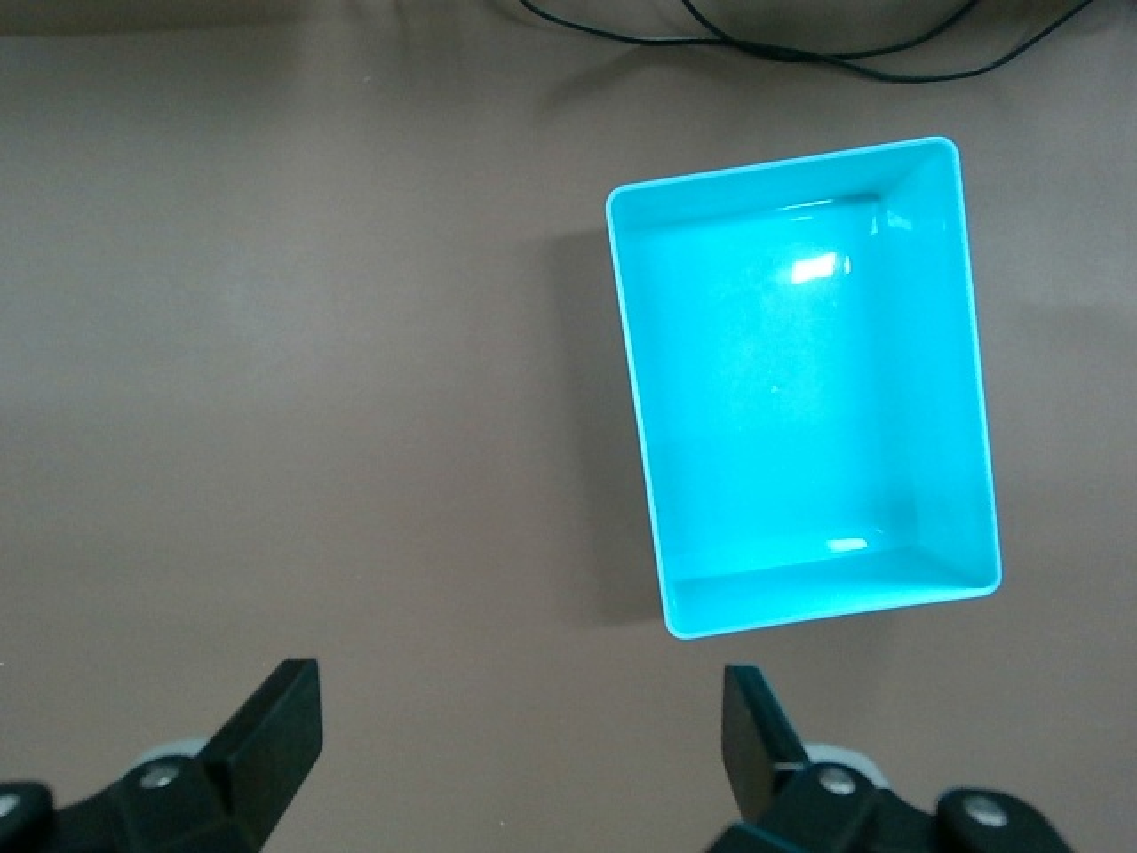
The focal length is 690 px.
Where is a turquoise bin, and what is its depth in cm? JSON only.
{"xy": [800, 302], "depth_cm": 57.0}
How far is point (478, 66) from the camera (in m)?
0.563
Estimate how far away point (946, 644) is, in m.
0.589
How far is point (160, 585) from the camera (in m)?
0.599
